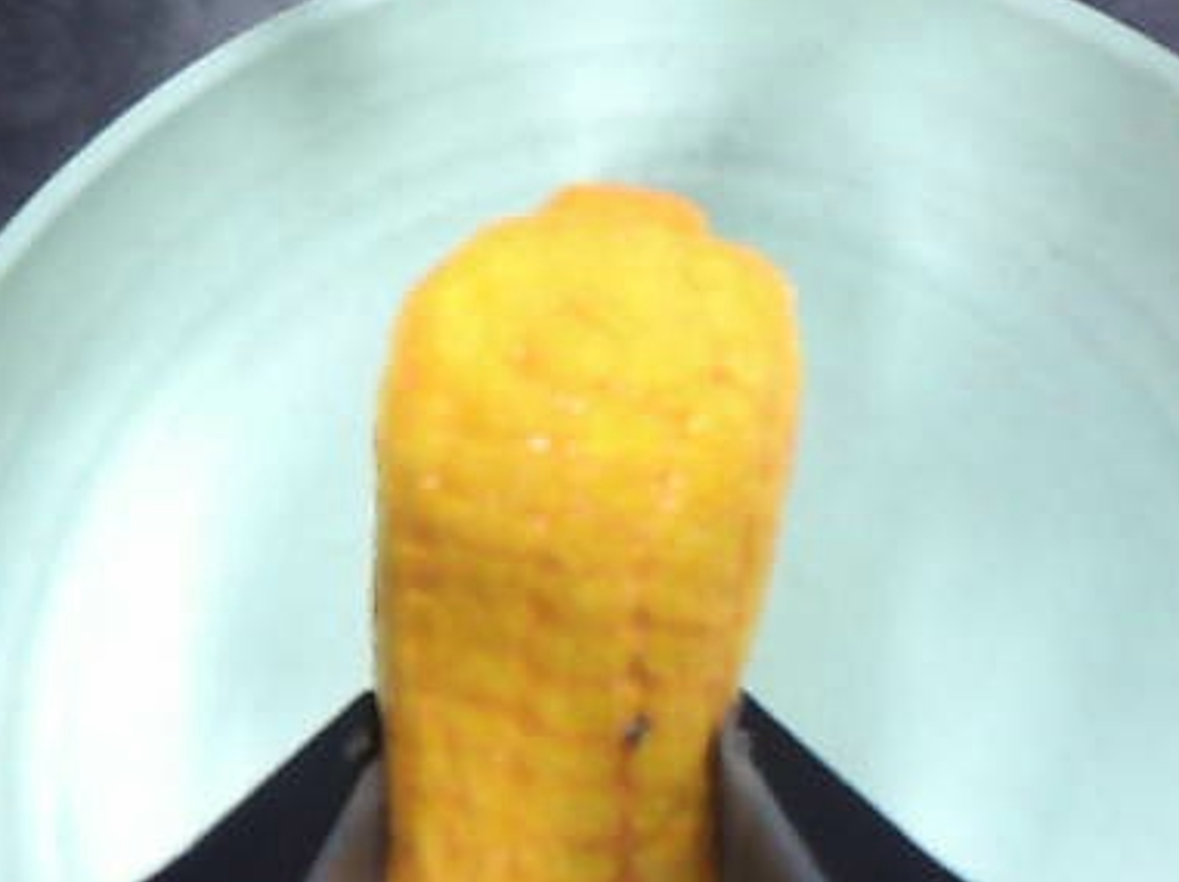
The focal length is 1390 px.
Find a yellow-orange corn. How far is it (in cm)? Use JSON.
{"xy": [592, 388], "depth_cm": 10.8}
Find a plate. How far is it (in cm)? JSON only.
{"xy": [1140, 605], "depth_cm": 17.9}
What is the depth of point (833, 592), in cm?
18.0
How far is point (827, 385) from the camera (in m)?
0.179
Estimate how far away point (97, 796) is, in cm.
17.7
